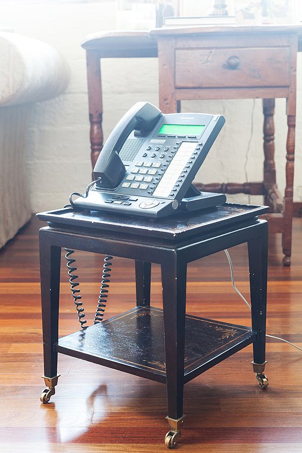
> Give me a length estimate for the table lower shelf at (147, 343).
0.38 metres
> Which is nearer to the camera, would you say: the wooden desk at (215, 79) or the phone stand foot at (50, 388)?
The phone stand foot
